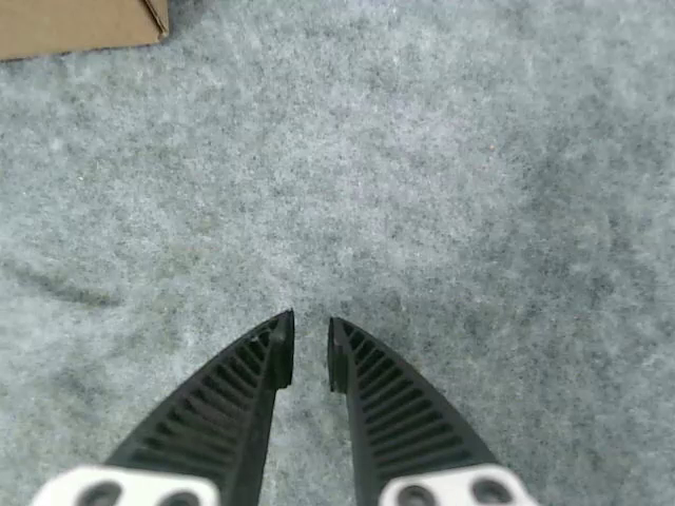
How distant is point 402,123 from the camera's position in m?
0.15

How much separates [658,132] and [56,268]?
0.641ft

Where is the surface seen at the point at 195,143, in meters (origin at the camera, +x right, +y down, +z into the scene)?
(-0.045, -0.035, 0.156)

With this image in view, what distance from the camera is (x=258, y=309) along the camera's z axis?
5.77 inches

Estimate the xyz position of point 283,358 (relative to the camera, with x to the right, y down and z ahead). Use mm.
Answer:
(-12, 26, 117)

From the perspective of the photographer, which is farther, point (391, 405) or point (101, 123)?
point (101, 123)

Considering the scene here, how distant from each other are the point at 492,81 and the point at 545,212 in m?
0.05

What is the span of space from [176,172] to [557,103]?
0.12 metres

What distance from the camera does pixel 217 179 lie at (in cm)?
15.4

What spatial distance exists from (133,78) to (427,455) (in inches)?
5.82

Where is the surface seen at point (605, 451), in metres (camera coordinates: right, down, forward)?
(0.078, 0.057, 0.137)

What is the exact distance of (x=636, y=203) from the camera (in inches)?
5.84

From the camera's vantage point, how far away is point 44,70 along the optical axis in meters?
0.16

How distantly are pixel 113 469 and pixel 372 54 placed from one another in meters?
0.14

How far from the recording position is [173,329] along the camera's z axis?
0.15 m

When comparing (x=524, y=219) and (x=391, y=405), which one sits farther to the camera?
(x=524, y=219)

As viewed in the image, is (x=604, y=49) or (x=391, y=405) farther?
(x=604, y=49)

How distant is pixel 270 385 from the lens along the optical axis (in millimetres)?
109

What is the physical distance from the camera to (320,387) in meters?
0.14

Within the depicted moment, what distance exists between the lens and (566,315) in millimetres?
143
